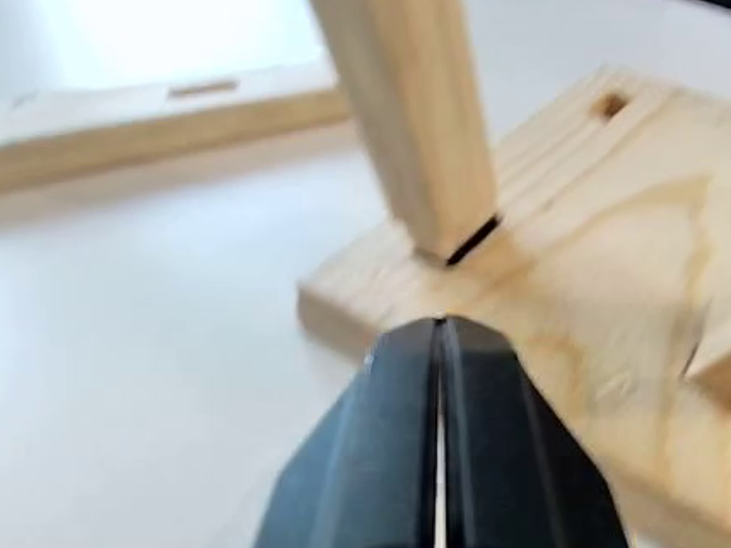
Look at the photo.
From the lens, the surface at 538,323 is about 152 mm away.
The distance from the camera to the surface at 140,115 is 242 mm.
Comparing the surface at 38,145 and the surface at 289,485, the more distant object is the surface at 38,145.
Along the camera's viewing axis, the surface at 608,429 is 123 mm out.
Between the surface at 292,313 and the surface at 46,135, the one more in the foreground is the surface at 292,313.
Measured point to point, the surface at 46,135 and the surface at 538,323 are 206 mm apart.
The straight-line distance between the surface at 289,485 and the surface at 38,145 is 217 mm.
